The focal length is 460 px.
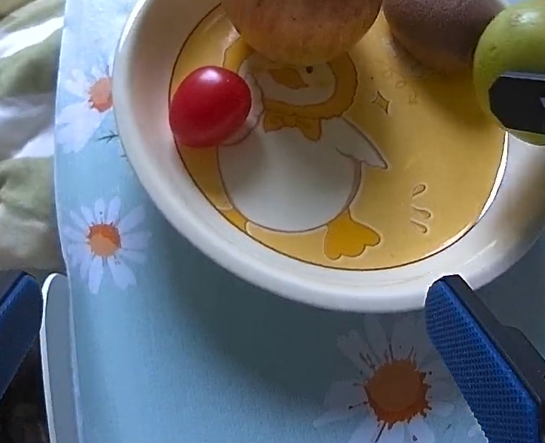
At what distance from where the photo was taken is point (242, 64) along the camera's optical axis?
0.203m

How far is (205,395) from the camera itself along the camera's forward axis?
0.161m

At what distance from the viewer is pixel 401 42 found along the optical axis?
0.205 metres

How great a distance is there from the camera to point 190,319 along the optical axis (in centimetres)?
17.1

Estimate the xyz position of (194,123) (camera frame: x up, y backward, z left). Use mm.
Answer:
(37, -170, 30)

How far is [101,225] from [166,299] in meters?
0.041

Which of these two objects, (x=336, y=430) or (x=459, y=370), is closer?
(x=459, y=370)

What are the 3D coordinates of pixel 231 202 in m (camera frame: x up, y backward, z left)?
(0.008, -0.180, 0.016)

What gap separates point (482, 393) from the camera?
0.280 ft

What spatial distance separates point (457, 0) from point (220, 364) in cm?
18.7

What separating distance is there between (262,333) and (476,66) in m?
0.128

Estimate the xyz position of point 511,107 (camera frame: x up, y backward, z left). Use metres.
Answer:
(0.033, -0.127, -0.076)

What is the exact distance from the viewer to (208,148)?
18.6 cm

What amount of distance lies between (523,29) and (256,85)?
11.8 cm

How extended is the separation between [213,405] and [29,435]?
60.5 centimetres

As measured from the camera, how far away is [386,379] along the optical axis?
168mm

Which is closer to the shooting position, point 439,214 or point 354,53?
point 439,214

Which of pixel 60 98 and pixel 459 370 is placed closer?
pixel 459 370

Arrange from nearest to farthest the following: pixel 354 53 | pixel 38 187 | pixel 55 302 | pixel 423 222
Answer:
pixel 55 302 < pixel 423 222 < pixel 354 53 < pixel 38 187

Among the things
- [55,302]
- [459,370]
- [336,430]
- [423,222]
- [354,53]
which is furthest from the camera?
[354,53]

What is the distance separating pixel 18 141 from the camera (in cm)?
36.3

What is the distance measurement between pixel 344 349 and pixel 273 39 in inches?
4.88

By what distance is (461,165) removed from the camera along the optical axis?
0.193m
